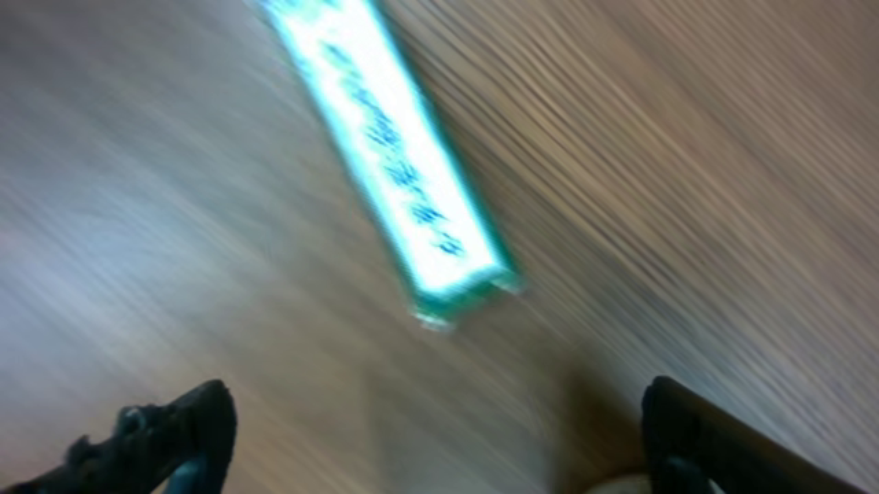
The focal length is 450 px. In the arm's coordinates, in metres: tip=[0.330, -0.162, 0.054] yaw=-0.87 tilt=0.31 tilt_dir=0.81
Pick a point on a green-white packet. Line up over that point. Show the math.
Green-white packet: pixel (398, 163)
Going straight down, the gripper lands at: (444, 315)
Error right in the picture ≈ -0.013 m
Error up in the picture ≈ 0.051 m
Picture right, in the arm's axes = (cos(yaw), sin(yaw)) = (cos(-0.87), sin(-0.87)) = (0.645, -0.764)
Picture up, in the arm's axes = (-sin(yaw), cos(yaw)) = (0.764, 0.645)
Move = error right × picture right + error up × picture up = -0.013 × (0.645, -0.764) + 0.051 × (0.764, 0.645) = (0.031, 0.043) m
Goal = tip + move = (0.330, -0.162) + (0.031, 0.043) = (0.361, -0.119) m
Distance to move = √(0.031² + 0.043²) = 0.053 m
Lined up before the move (within 0.02 m)? 0.053 ≥ 0.02, so no
